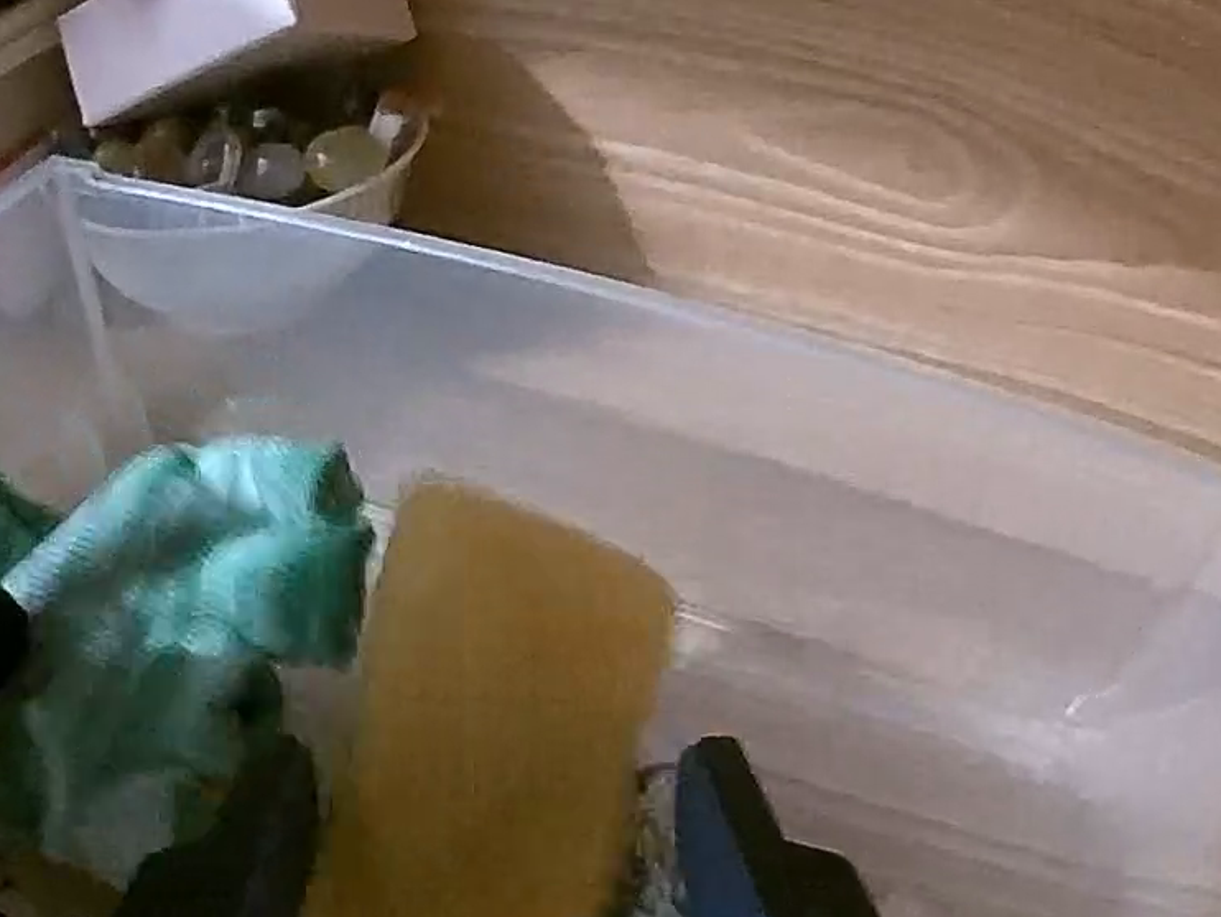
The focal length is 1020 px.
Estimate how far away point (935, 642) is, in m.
0.195
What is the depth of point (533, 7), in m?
0.261
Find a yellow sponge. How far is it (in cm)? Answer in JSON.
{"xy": [512, 637], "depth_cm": 14.3}
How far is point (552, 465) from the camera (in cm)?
20.4
